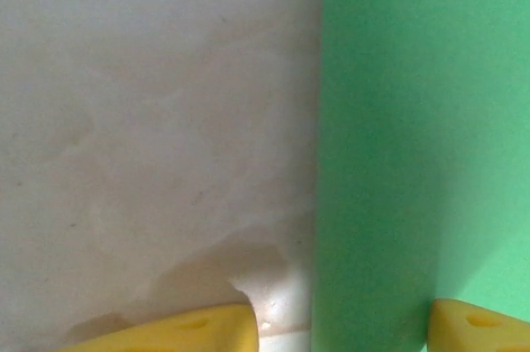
Input: Does the direction the gripper faces take it within 4 cm of the green paper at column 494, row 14?
Options: Yes | No
Output: No
Input: How far forward is the green paper, measured from the fingertips along where the gripper points?
Output: 1.9 cm
